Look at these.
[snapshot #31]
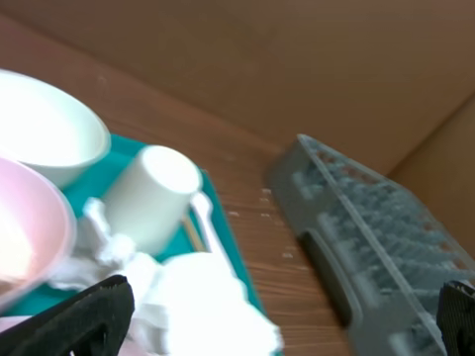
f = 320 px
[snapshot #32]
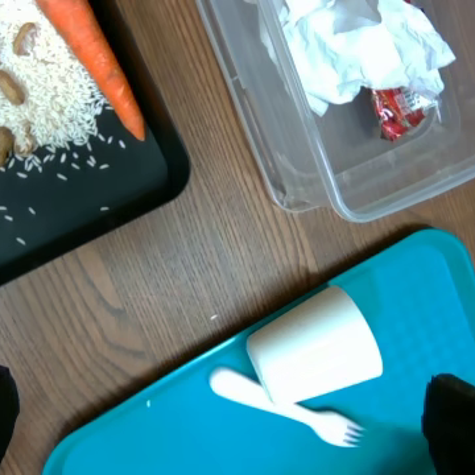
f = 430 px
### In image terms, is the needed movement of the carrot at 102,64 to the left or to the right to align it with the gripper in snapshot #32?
right

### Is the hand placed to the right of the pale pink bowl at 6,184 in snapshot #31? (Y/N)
Y

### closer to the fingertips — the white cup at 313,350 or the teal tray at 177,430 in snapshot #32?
white cup

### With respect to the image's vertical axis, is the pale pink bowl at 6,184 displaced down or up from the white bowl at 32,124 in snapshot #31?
down

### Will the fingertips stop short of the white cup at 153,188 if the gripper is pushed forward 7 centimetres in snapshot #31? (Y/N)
Y

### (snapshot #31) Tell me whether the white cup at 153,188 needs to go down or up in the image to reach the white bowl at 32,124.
up

